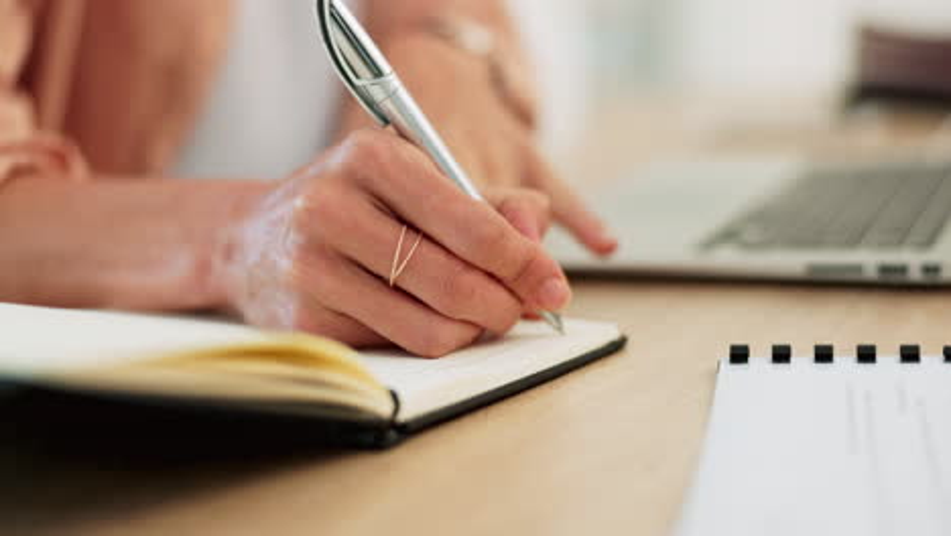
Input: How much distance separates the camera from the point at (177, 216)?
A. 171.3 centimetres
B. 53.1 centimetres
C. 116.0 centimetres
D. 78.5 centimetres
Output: D. 78.5 centimetres
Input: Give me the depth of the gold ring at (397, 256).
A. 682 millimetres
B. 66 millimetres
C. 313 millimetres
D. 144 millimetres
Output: A. 682 millimetres
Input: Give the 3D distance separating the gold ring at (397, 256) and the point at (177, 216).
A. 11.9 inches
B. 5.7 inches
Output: B. 5.7 inches
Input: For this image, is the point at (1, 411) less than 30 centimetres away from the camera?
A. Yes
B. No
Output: B. No
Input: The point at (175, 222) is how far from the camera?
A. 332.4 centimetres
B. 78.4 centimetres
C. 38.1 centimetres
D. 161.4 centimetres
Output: B. 78.4 centimetres
